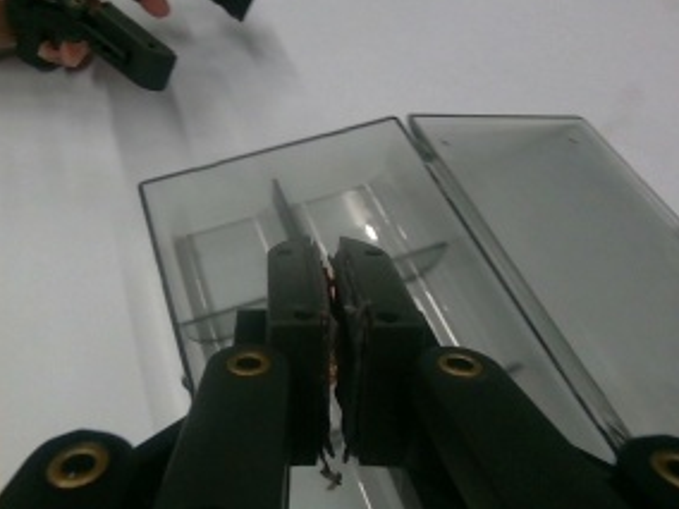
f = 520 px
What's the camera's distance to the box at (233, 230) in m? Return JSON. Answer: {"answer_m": 0.255}
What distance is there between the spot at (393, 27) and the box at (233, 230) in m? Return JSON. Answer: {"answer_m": 0.195}
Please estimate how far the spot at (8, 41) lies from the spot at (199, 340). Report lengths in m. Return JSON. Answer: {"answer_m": 0.240}
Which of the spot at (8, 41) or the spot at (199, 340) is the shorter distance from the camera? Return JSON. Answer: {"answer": "spot at (199, 340)"}
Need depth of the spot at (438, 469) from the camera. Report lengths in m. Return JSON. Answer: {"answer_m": 0.070}
